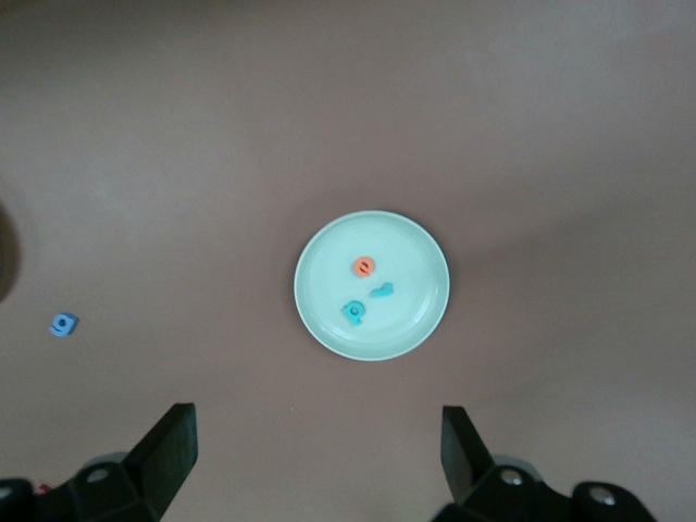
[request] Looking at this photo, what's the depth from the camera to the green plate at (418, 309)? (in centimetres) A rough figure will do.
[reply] The camera is 56 cm from the green plate at (418, 309).
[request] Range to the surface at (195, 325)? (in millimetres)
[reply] That's 569 mm.
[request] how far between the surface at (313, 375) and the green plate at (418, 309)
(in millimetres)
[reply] Roughly 172 mm in a straight line.
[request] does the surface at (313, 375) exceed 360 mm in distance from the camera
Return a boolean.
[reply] true
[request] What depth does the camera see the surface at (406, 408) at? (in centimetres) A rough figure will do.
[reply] Approximately 60 cm.
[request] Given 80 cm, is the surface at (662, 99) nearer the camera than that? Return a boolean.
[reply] true
